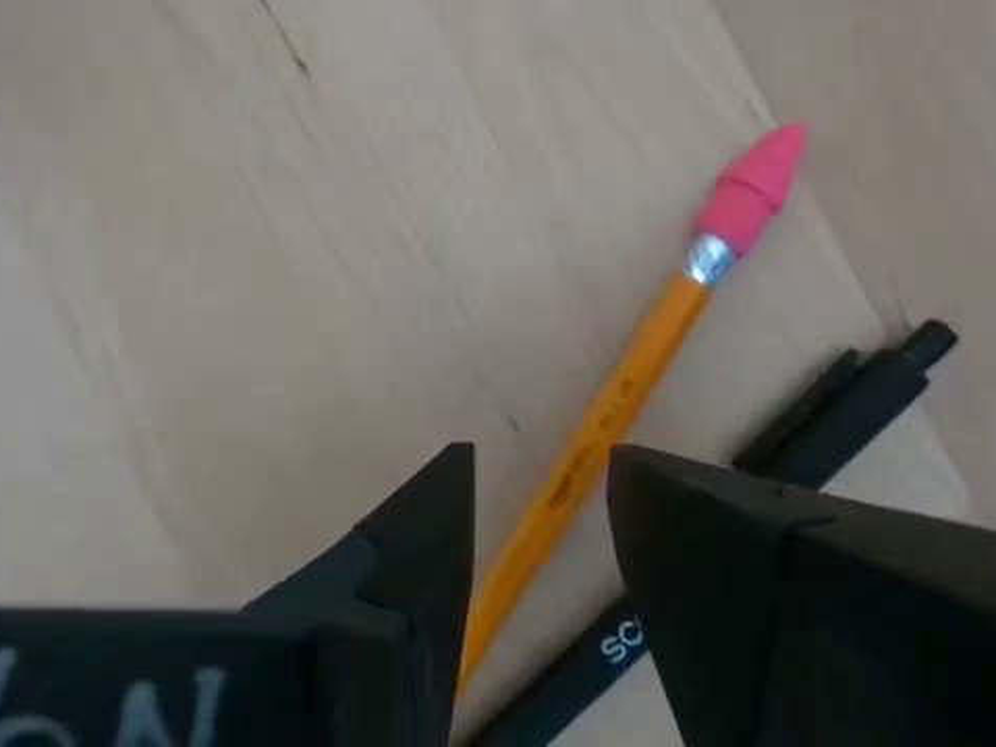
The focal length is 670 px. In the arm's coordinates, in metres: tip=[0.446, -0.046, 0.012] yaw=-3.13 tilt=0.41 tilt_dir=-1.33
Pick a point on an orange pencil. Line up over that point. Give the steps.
Orange pencil: pixel (619, 426)
Going straight down, the gripper lands at: (546, 473)
Gap right in the image ≈ 0.013 m
Gap up in the image ≈ 0.009 m
Image right, in the arm's axes = (cos(yaw), sin(yaw)) = (cos(-3.13), sin(-3.13)) = (-1.000, -0.012)
Image up, in the arm's axes = (-sin(yaw), cos(yaw)) = (0.012, -1.000)
Move = gap right · image right + gap up · image up = 0.013 · (-1.000, -0.012) + 0.009 · (0.012, -1.000) = (-0.013, -0.009) m
New position = tip + move = (0.446, -0.046) + (-0.013, -0.009) = (0.433, -0.055) m
Length of the move = √((-0.013)² + (-0.009)²) = 0.016 m
Lined up to begin with (within 0.02 m)? 0.016 < 0.02, so yes
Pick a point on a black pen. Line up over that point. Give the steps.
Black pen: pixel (795, 447)
Going straight down, the gripper lands at: (546, 473)
Gap right in the image ≈ 0.043 m
Gap up in the image ≈ 0.006 m
Image right, in the arm's axes = (cos(yaw), sin(yaw)) = (cos(-3.13), sin(-3.13)) = (-1.000, -0.012)
Image up, in the arm's axes = (-sin(yaw), cos(yaw)) = (0.012, -1.000)
Move = gap right · image right + gap up · image up = 0.043 · (-1.000, -0.012) + 0.006 · (0.012, -1.000) = (-0.043, -0.007) m
New position = tip + move = (0.446, -0.046) + (-0.043, -0.007) = (0.403, -0.053) m
Length of the move = √((-0.043)² + (-0.007)²) = 0.044 m
Lined up to begin with (within 0.02 m)? 0.044 ≥ 0.02, so no
